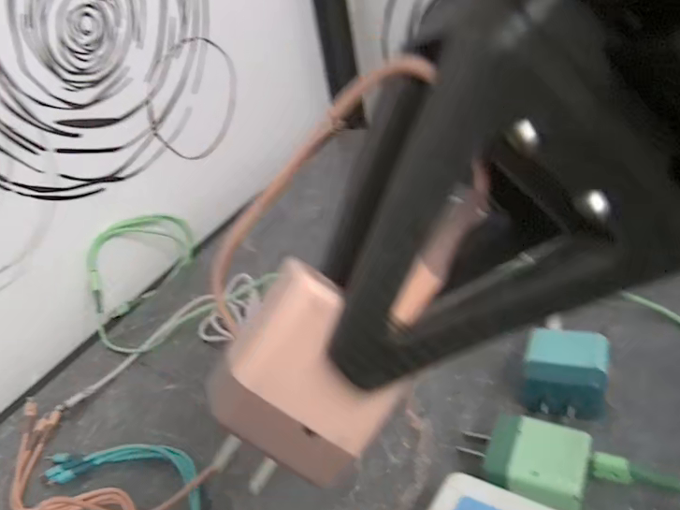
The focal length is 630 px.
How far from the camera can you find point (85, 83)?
1.849ft

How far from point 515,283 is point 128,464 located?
36.0 centimetres

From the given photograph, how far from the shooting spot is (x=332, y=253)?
185 millimetres

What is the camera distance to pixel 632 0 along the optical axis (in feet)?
0.47

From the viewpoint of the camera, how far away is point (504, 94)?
15.0 cm

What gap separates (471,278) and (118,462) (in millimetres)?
352

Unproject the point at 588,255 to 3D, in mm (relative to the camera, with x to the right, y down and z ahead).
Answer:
(51, 1, 164)

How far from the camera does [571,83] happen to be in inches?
5.91

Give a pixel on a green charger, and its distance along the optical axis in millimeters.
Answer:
(538, 465), 378 millimeters

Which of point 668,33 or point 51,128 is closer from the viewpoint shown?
point 668,33

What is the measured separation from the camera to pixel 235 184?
738 millimetres

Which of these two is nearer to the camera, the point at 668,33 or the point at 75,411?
the point at 668,33

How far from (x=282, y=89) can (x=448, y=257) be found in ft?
2.07

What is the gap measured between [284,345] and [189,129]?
54.9 cm

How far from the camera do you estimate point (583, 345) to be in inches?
17.39

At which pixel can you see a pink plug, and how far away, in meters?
(290, 381), 0.168 meters

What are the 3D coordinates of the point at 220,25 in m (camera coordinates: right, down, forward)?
(-0.132, -0.233, 0.686)

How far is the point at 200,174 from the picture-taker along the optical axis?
695 millimetres

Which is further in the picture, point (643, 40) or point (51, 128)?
point (51, 128)
